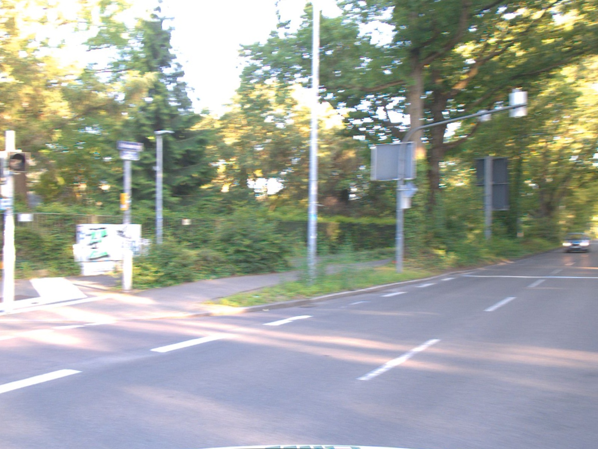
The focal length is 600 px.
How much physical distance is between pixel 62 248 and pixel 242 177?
3234 cm

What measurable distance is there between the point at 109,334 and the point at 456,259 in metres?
18.7

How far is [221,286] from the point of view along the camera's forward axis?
52.1 feet

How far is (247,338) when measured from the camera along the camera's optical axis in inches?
366

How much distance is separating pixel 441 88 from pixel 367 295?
48.6 feet

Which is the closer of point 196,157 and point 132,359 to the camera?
point 132,359

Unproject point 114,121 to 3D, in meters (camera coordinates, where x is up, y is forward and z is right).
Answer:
(3.58, 21.90, -6.74)

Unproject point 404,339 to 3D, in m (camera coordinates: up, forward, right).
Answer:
(-1.66, 9.22, 1.60)

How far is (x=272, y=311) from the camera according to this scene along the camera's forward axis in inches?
518

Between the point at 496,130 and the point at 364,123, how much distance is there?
15007 millimetres

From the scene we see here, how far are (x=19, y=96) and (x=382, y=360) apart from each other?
16.8 metres

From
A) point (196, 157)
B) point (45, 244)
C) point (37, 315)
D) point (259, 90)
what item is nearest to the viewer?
point (37, 315)

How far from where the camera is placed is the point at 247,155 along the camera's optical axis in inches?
1636

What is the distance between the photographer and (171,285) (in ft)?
51.2

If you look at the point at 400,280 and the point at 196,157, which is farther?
the point at 196,157

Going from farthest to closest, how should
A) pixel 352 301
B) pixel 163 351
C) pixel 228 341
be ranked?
1. pixel 352 301
2. pixel 228 341
3. pixel 163 351

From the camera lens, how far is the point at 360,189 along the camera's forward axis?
47.6m

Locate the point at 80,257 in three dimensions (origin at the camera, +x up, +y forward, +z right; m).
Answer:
(-0.95, 17.97, -6.58)

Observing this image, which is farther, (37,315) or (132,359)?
(37,315)

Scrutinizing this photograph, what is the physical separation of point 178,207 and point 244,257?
6925 mm

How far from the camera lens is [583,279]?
20.1m

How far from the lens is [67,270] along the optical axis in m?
17.7

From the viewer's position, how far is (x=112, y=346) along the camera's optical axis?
8.41 metres
